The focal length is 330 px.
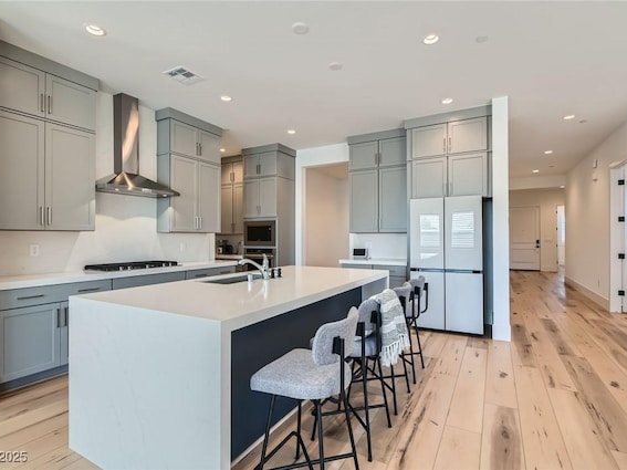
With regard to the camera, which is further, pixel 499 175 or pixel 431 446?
pixel 499 175

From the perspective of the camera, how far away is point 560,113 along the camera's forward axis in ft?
14.5

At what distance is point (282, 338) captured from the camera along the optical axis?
7.25 feet

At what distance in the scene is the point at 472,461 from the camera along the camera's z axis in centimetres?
181

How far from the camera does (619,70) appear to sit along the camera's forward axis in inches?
128

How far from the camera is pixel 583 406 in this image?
7.87ft

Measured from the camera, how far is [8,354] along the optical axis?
2660 millimetres

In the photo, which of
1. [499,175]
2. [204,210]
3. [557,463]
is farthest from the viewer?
[204,210]

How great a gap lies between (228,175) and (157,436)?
566 cm

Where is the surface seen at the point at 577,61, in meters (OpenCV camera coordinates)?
(2.47, -1.62, 3.07)

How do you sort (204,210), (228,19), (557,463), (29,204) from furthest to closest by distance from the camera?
(204,210) > (29,204) > (228,19) > (557,463)

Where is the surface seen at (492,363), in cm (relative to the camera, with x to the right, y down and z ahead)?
(176, 126, 325)

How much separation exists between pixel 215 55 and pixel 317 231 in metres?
4.35

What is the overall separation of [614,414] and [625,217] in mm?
4313

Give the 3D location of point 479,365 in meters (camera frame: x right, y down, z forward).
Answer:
(1.61, 1.26, 3.20)

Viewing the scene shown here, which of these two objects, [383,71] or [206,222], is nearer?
[383,71]

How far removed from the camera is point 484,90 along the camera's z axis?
12.1 feet

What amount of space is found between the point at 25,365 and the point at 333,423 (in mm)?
2555

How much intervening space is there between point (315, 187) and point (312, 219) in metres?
0.70

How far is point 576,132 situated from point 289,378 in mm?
6127

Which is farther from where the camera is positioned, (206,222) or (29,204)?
(206,222)

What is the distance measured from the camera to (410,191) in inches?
183

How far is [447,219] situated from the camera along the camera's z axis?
4286 millimetres
